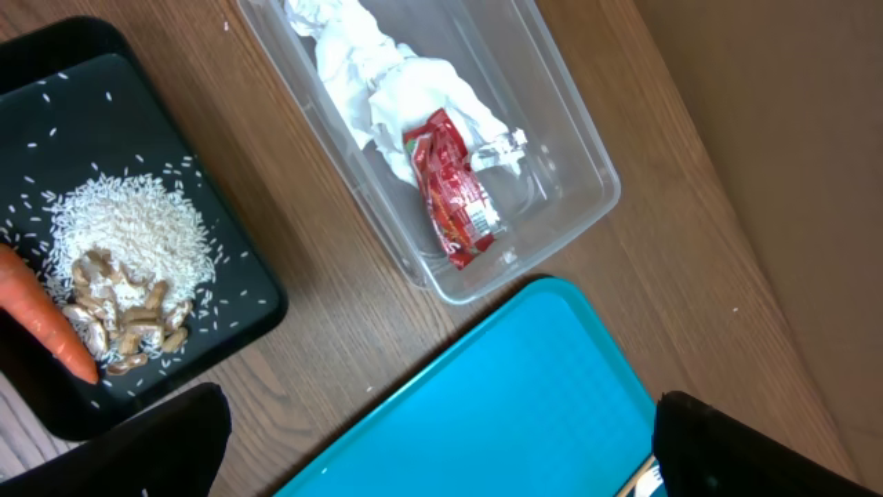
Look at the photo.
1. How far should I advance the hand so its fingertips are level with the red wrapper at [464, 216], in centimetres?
29.9
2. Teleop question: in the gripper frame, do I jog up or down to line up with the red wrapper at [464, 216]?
down
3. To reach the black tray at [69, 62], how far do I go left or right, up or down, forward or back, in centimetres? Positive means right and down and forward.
(-29.3, -5.1, +30.5)
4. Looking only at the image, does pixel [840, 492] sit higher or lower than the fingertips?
lower
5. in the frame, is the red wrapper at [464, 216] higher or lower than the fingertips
higher
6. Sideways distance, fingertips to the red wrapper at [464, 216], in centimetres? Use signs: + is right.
+1.8
